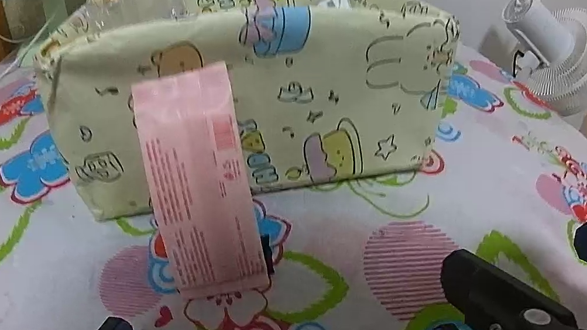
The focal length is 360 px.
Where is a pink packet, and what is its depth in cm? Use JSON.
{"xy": [185, 114], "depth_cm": 12.9}
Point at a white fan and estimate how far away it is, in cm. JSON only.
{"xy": [568, 67], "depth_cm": 50.4}
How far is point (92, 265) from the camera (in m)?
0.159
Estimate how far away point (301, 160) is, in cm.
17.7
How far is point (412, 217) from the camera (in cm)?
18.2
